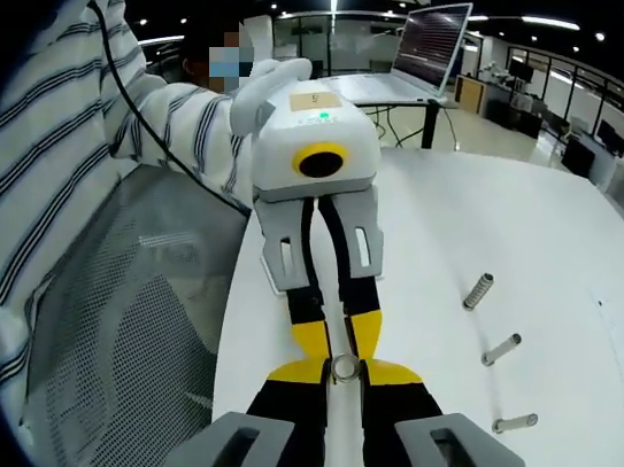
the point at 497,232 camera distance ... 12.3 in
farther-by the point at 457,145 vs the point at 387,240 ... 79.4 in
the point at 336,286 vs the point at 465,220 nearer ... the point at 336,286
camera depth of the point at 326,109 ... 4.1 in
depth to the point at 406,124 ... 103.0 in
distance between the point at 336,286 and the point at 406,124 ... 116.1 in
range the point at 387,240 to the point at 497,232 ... 7.7 in
